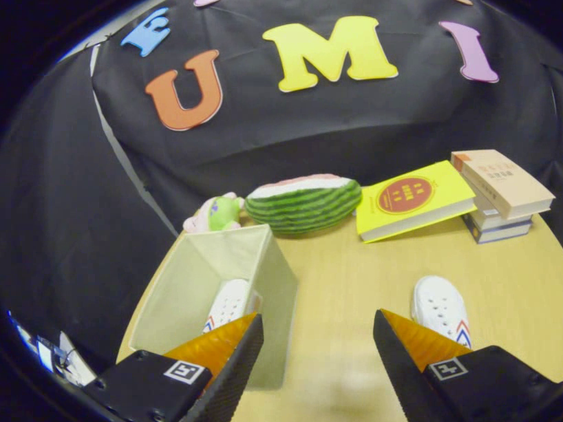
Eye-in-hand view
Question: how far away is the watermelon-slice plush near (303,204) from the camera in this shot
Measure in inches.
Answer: It's 18.7 inches away.

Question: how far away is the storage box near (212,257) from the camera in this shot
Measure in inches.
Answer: It's 15.9 inches away.

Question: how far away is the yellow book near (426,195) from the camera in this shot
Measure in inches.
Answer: It's 16.9 inches away.

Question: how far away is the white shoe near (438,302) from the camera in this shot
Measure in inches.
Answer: It's 11.2 inches away.

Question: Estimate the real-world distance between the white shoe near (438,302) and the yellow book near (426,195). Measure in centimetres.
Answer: They're about 26.1 centimetres apart.

